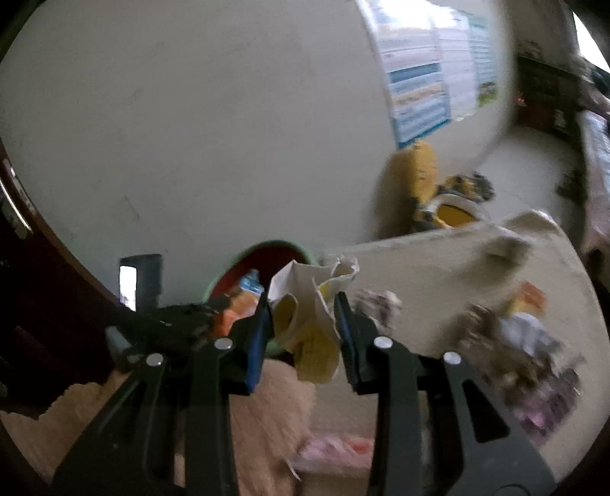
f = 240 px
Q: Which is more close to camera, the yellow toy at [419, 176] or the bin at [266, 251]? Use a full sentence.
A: Of the yellow toy at [419, 176] and the bin at [266, 251], the camera is closer to the bin.
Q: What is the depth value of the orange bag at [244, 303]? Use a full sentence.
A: The orange bag at [244, 303] is at a depth of 0.317 m.
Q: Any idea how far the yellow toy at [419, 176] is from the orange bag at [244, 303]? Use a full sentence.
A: The distance of the yellow toy at [419, 176] from the orange bag at [244, 303] is about 0.713 m.
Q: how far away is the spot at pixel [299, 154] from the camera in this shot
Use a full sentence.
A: Looking through the camera, the spot at pixel [299, 154] is about 0.586 m away.
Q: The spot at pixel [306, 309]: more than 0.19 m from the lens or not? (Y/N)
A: N
